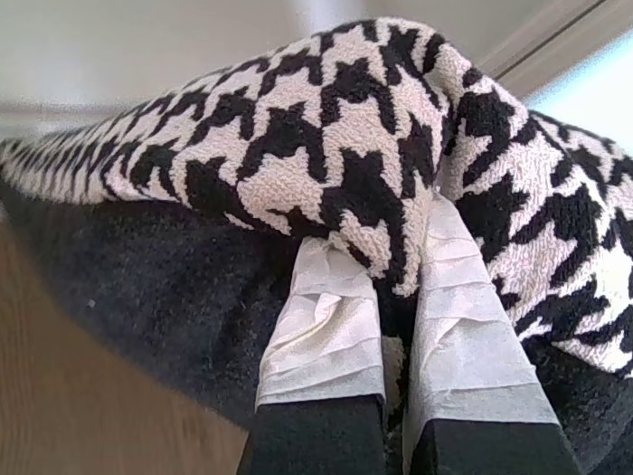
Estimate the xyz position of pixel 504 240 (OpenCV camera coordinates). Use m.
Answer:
(0.043, 0.001, 0.135)

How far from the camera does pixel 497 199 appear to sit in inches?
5.26

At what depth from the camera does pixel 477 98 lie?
0.425 feet

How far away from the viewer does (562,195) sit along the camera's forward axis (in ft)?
0.445

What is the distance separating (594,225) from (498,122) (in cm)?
3.5

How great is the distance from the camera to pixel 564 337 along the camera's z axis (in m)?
0.148

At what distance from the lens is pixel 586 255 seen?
5.42 inches

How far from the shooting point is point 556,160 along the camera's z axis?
13.6 cm

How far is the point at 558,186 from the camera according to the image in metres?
0.136

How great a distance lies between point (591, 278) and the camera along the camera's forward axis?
0.459 feet

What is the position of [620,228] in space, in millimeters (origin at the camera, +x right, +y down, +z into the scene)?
(76, -2, 145)

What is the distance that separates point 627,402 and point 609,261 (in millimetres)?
47

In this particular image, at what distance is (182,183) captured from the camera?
140mm

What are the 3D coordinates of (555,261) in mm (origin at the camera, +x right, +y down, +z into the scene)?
(56, 6, 137)
